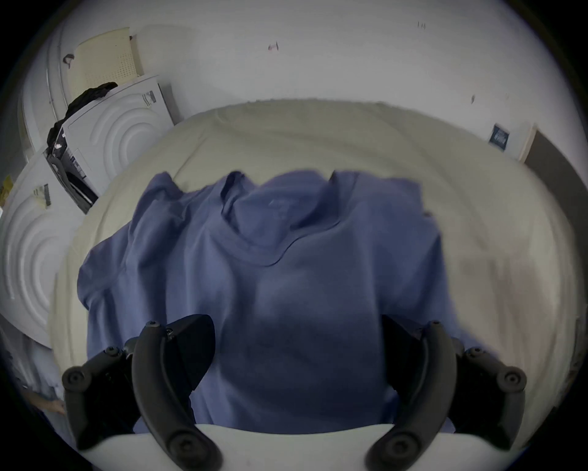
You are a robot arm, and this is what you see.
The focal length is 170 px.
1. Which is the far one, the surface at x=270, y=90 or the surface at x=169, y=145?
surface at x=270, y=90
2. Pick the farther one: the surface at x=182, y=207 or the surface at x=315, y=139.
surface at x=315, y=139
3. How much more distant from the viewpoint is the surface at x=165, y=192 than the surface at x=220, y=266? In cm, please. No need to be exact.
5
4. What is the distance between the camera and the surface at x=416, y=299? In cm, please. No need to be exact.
9
